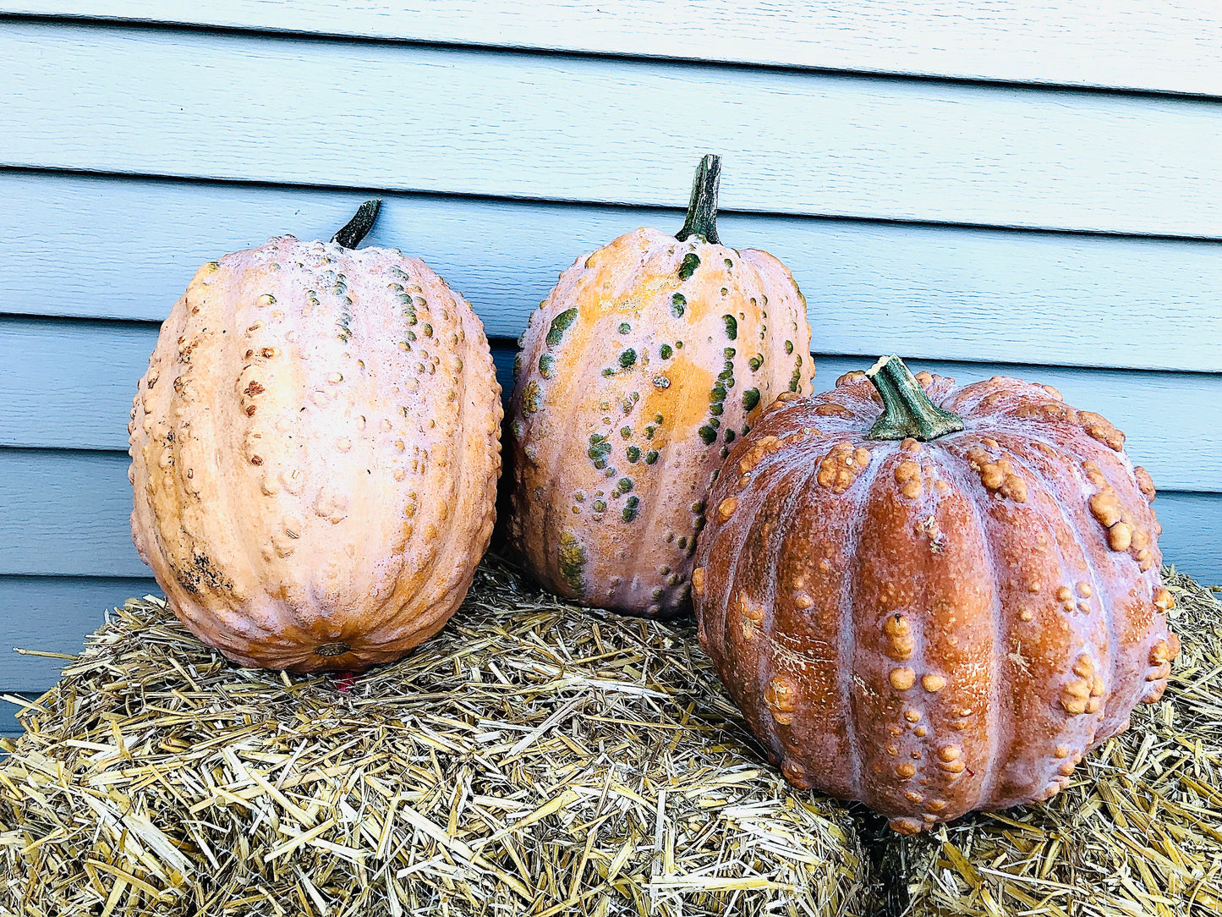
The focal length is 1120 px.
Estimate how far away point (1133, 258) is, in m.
0.982
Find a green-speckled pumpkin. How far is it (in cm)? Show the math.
Pixel: (644, 403)
Opposite edges: (567, 597), (717, 161)
Span in the image = √((717 - 567)² + (597 - 161)²) = 461 px
Actual span ≈ 33.7 cm
Depth = focal length · actual span / span in the image = 1120 · 33.7 / 461 = 81.9 cm
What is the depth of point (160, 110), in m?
0.879
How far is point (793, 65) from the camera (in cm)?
90.1
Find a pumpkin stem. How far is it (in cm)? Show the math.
Pixel: (906, 405)
Opposite edges: (870, 367), (938, 436)
Span in the image = √((938 - 870)² + (436 - 367)²) = 97 px
Actual span ≈ 6.1 cm
Depth = focal length · actual span / span in the image = 1120 · 6.1 / 97 = 70.4 cm
